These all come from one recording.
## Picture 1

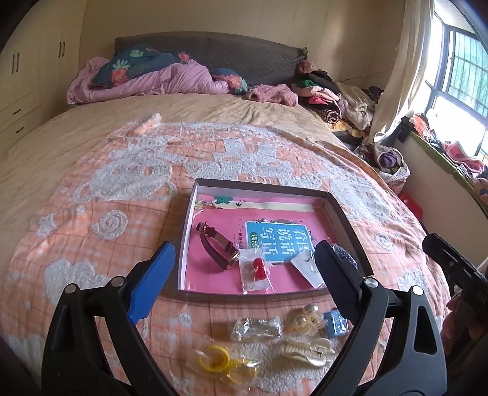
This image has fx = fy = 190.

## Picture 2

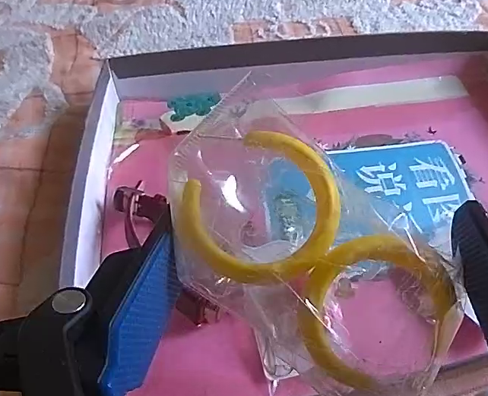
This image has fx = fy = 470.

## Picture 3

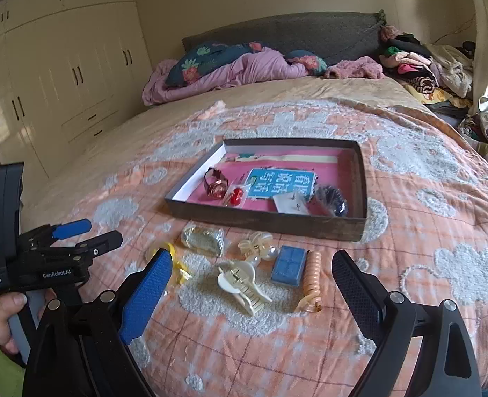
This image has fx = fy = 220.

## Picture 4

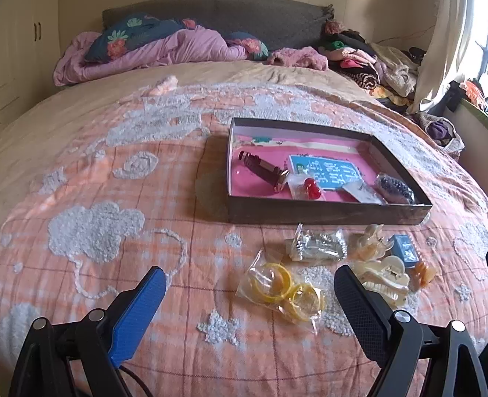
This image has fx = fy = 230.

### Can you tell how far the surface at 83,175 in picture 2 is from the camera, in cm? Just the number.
24.9

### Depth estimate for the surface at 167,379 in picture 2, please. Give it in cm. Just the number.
20.9

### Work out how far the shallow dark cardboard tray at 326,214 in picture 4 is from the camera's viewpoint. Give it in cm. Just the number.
24.9

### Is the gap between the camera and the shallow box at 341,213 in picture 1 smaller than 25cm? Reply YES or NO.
NO

